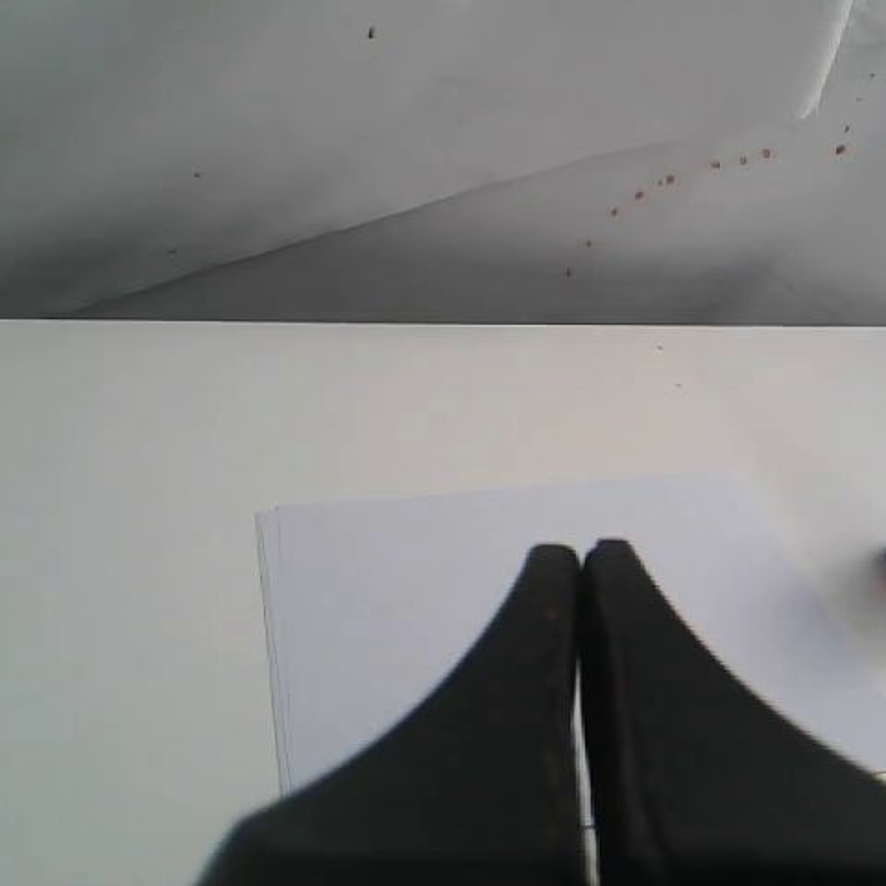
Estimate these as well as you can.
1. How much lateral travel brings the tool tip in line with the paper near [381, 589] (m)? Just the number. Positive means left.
0.102
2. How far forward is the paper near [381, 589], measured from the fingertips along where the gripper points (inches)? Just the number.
12.1
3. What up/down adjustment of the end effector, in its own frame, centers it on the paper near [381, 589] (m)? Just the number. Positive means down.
0.185
